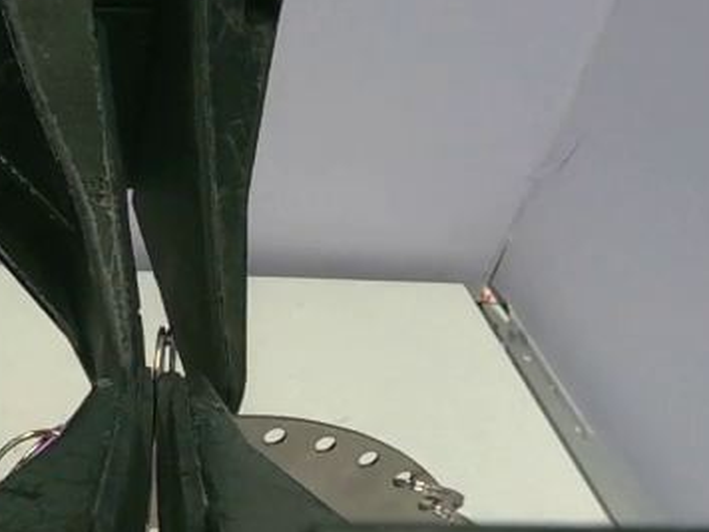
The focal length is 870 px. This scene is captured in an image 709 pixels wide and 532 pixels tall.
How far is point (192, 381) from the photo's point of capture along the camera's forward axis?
0.135m

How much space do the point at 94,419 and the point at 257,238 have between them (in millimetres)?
751

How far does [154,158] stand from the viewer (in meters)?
0.182

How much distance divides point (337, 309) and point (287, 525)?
2.533 feet

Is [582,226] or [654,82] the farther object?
[582,226]

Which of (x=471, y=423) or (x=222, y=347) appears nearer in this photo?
(x=222, y=347)

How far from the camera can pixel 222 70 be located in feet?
0.541

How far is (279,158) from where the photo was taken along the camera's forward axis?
80.8cm

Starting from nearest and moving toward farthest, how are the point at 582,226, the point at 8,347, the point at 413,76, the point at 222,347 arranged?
the point at 222,347, the point at 8,347, the point at 413,76, the point at 582,226

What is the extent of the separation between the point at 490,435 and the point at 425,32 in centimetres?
34.8

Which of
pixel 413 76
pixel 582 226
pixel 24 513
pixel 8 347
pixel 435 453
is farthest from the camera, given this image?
pixel 582 226

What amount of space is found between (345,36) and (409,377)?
0.304m

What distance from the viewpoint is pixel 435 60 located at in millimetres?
794

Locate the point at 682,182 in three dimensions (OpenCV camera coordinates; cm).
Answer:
(24.8, -6.5, 74.0)

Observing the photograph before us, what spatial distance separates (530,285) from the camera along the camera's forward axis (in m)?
0.922

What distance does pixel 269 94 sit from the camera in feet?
2.505

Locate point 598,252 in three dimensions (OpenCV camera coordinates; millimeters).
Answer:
(211, -12, 831)

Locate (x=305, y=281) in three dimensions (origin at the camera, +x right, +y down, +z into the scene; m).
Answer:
(-0.051, 0.016, 0.876)

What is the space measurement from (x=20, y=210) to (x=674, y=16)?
673 mm

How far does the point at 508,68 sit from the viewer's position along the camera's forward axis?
82.3 centimetres

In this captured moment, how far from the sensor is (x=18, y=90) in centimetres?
17.7

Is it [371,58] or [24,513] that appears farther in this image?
[371,58]

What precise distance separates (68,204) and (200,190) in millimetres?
34
